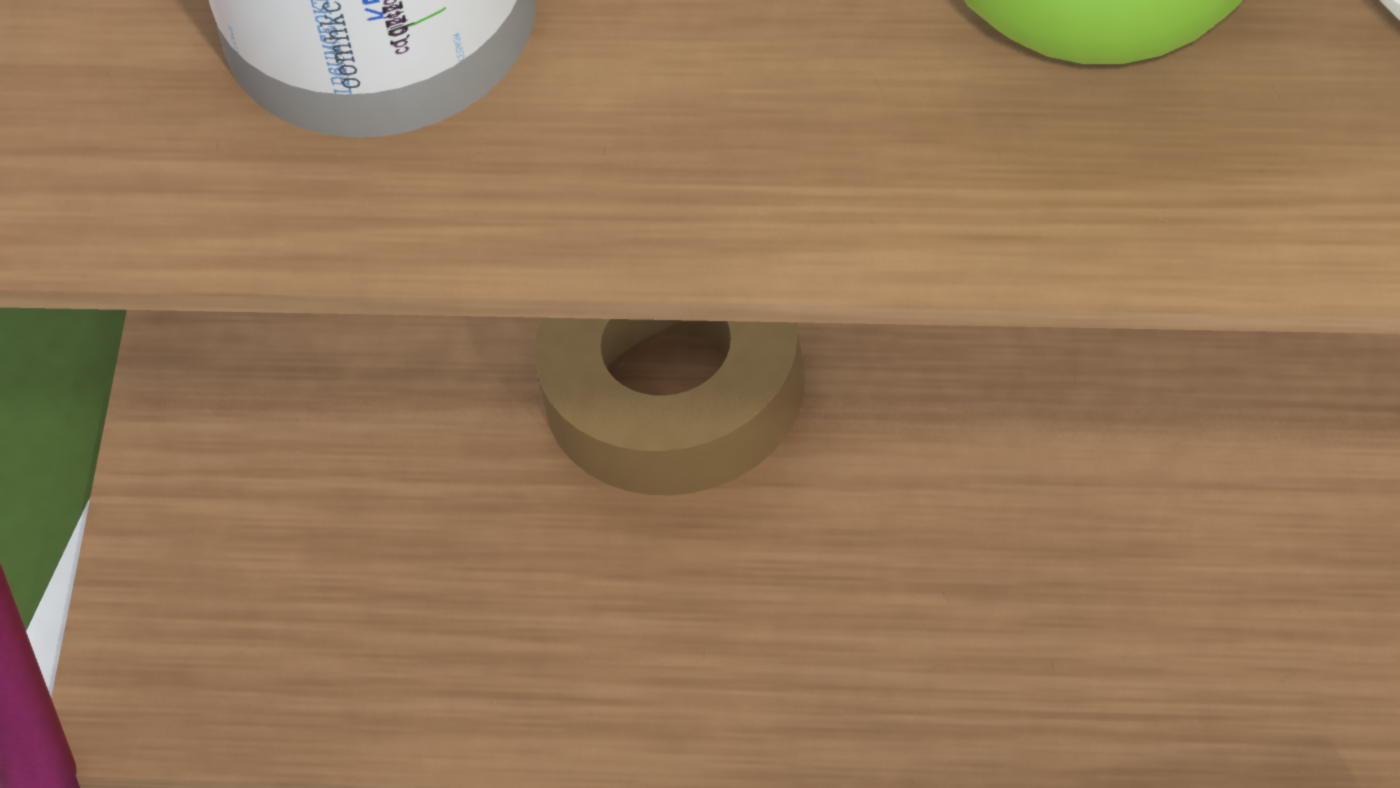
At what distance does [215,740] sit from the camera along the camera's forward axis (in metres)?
1.35

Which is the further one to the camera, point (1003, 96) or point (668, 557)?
point (668, 557)

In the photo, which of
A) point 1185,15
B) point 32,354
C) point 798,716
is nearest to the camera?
point 1185,15

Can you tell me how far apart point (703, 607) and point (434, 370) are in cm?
10.1

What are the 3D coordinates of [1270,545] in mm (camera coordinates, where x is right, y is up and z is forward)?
(136, -36, 1354)

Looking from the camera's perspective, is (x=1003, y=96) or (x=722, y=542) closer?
(x=1003, y=96)

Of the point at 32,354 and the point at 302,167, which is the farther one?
the point at 32,354

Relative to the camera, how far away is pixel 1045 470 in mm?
1373

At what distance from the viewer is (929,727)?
4.379 ft

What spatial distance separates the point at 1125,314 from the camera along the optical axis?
1.16 metres

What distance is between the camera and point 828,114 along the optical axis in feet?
3.91

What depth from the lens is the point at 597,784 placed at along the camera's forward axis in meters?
1.33

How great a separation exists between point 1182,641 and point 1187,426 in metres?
0.06

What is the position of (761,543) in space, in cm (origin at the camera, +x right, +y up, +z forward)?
(1.5, -3.6, 137.0)

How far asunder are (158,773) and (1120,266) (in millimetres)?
309

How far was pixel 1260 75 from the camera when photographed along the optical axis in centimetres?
118.6

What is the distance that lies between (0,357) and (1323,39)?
0.40m

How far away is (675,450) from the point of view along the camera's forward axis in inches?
53.77

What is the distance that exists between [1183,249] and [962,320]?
4.8 centimetres

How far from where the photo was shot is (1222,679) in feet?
4.38

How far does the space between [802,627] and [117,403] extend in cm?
18.8

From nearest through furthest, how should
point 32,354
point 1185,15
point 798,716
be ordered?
point 1185,15, point 798,716, point 32,354

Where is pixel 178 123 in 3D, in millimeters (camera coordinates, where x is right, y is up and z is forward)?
(-111, 58, 1210)
